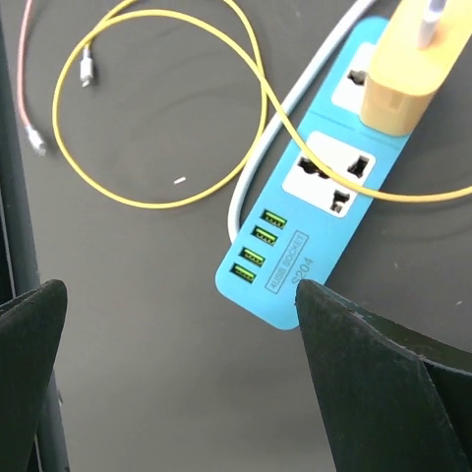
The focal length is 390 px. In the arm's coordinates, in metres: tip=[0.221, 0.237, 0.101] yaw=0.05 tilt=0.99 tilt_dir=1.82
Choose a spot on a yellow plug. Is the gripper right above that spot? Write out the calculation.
Yellow plug: pixel (407, 73)
Spot straight below the gripper: (209, 286)
Offset right in the image ≈ 0.085 m
Offset up in the image ≈ 0.081 m
Image right, in the arm's axes = (cos(yaw), sin(yaw)) = (cos(0.05), sin(0.05)) = (0.999, 0.050)
Image up, in the arm's axes = (-sin(yaw), cos(yaw)) = (-0.050, 0.999)
Move = offset right * image right + offset up * image up = 0.085 * (0.999, 0.050) + 0.081 * (-0.050, 0.999) = (0.081, 0.085) m
Target = tip + move = (0.221, 0.237) + (0.081, 0.085) = (0.302, 0.322) m
Distance to move = sqrt(0.081^2 + 0.085^2) = 0.117 m
Lined up (within 0.02 m)? 0.117 >= 0.02, so no
